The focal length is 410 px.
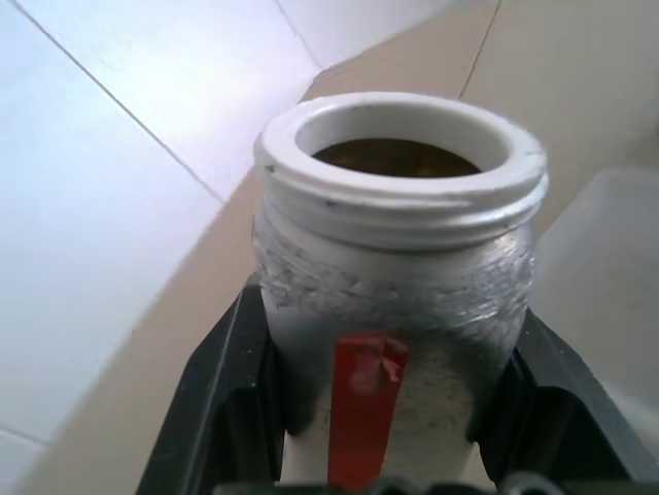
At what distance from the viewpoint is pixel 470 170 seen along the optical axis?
6.5cm

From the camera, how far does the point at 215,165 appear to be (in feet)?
2.46

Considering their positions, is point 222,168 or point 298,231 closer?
point 298,231

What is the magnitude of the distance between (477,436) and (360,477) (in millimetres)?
22

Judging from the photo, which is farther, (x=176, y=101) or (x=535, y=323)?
(x=176, y=101)

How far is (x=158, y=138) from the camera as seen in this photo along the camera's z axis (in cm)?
68.4

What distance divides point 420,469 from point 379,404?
20 millimetres

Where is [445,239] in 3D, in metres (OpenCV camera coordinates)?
(0.014, -0.001, 0.051)

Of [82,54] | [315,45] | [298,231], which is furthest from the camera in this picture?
[315,45]

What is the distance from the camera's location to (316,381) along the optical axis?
63 millimetres

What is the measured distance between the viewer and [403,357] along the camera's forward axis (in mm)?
57

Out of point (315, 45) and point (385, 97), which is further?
point (315, 45)

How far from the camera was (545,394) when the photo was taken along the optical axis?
0.196 ft

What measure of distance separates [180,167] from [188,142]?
5.0cm

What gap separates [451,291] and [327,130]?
32mm

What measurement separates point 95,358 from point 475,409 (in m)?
0.65

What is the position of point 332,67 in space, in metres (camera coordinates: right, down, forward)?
(0.003, -0.409, 0.911)

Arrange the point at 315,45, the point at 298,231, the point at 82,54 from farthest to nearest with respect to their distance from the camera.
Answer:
the point at 315,45 → the point at 82,54 → the point at 298,231

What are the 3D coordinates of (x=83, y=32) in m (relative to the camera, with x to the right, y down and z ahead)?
(-0.382, -0.336, 0.619)

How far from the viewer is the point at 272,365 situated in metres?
0.07

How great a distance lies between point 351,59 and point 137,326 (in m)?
0.67

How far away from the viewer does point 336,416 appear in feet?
0.21

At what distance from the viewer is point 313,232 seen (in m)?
0.05
